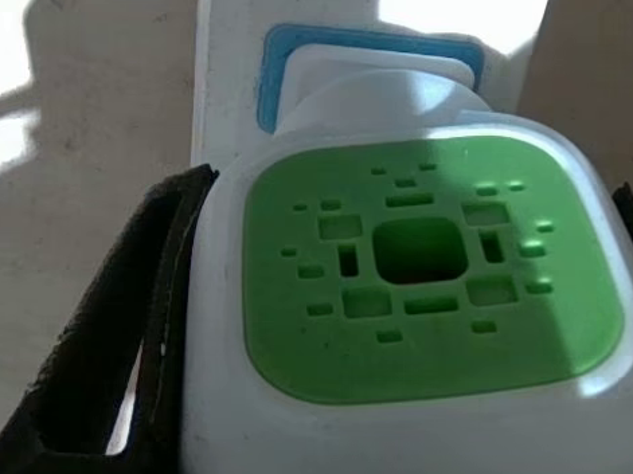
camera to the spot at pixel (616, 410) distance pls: 2.8 inches
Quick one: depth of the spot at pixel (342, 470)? 2.8 inches
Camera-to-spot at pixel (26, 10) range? 7.8 inches
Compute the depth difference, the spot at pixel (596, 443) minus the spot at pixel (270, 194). -0.8 inches
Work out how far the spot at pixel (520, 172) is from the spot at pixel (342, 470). 1.5 inches
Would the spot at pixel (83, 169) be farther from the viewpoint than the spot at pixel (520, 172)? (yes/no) yes
